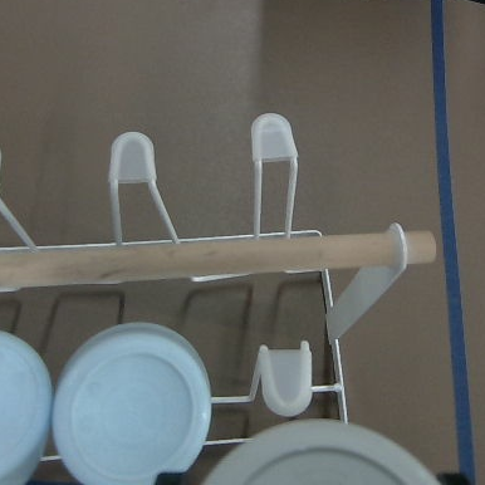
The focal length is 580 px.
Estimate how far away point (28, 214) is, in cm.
40.8
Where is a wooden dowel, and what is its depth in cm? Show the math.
Pixel: (151, 261)
Opposite edges: (126, 246), (128, 280)
Size in the image = √((128 − 126)² + (280 − 246)²) = 34 px
Real size ≈ 1.3 cm
Depth = focal length × real size ÷ size in the image = 580 × 1.3 ÷ 34 = 22.2 cm
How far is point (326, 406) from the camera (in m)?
0.367
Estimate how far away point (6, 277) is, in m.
0.216
